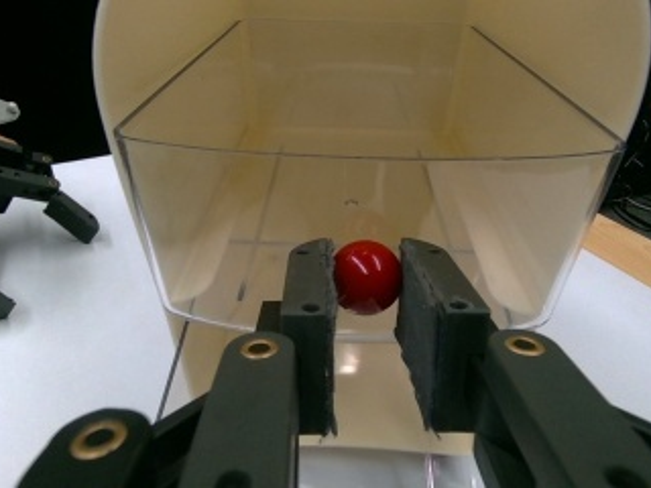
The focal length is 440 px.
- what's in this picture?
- A black two-finger gripper holds a shiny red ball in front of a cream-colored container with a clear plastic front, on a white surface.
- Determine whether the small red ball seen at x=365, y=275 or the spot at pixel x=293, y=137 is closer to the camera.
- The nearer one is the small red ball seen at x=365, y=275.
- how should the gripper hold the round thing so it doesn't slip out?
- Gently, centered between both fingers
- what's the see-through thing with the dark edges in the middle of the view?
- It's a clear plastic bin or panel fitted to the cream-colored container.
